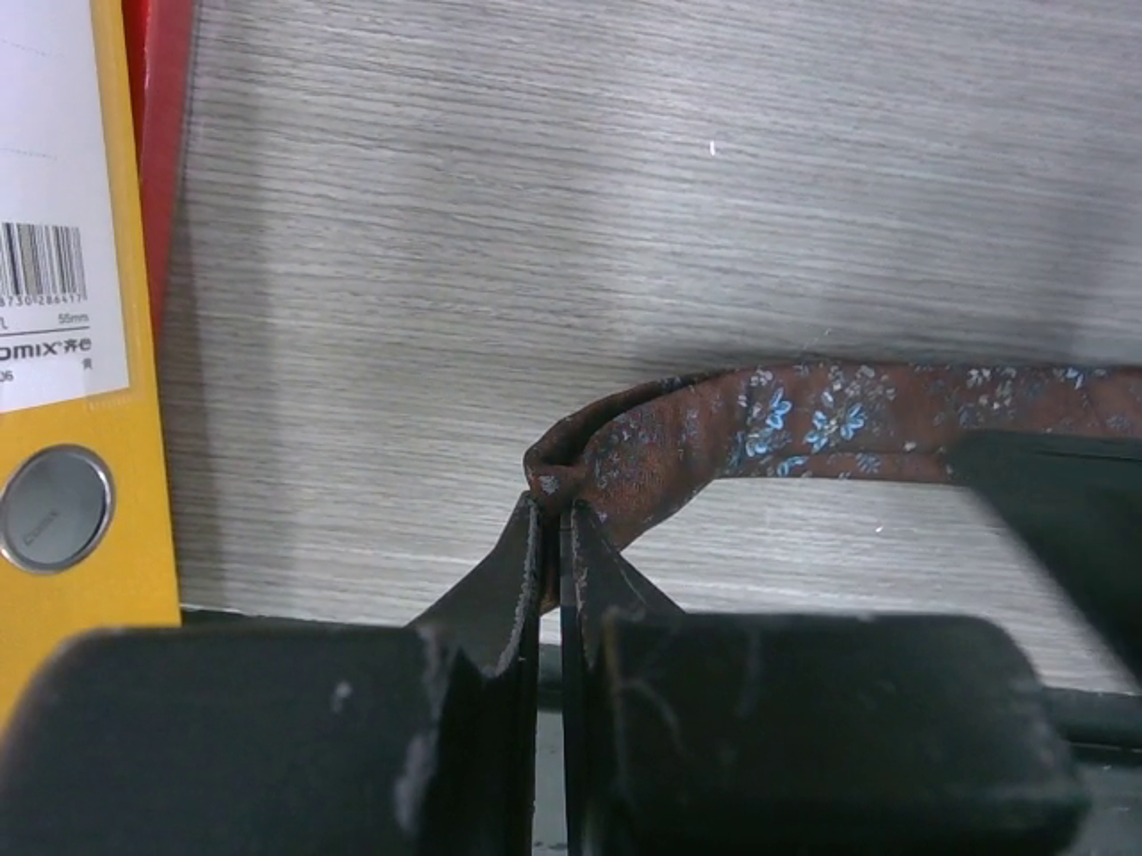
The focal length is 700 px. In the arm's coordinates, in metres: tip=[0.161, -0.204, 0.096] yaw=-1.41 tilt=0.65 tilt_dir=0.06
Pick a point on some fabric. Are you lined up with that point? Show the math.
Fabric: at (636, 453)
Spot straight below the gripper: (540, 427)
Error right in the image ≈ 0.020 m
Error up in the image ≈ 0.007 m, ignoring height (the point only appears below the landing spot because of the viewpoint)
Image right, in the arm's axes = (cos(yaw), sin(yaw)) = (cos(-1.41), sin(-1.41)) = (0.160, -0.987)
Image up, in the arm's axes = (-sin(yaw), cos(yaw)) = (0.987, 0.160)
Move = error right × image right + error up × image up = 0.020 × (0.160, -0.987) + 0.007 × (0.987, 0.160) = (0.010, -0.019) m
New position = tip + move = (0.161, -0.204) + (0.010, -0.019) = (0.171, -0.223) m
Distance to move = √(0.010² + (-0.019)²) = 0.021 m
Lined up (within 0.02 m)? 0.021 ≥ 0.02, so no
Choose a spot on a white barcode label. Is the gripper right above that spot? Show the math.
White barcode label: at (41, 257)
Spot straight below the gripper: (540, 427)
Error right in the image ≈ -0.110 m
Error up in the image ≈ 0.054 m
Image right, in the arm's axes = (cos(yaw), sin(yaw)) = (cos(-1.41), sin(-1.41)) = (0.160, -0.987)
Image up, in the arm's axes = (-sin(yaw), cos(yaw)) = (0.987, 0.160)
Move = error right × image right + error up × image up = -0.110 × (0.160, -0.987) + 0.054 × (0.987, 0.160) = (0.036, 0.117) m
New position = tip + move = (0.161, -0.204) + (0.036, 0.117) = (0.197, -0.087) m
Distance to move = √(0.036² + 0.117²) = 0.122 m
Lined up (within 0.02 m)? 0.122 ≥ 0.02, so no
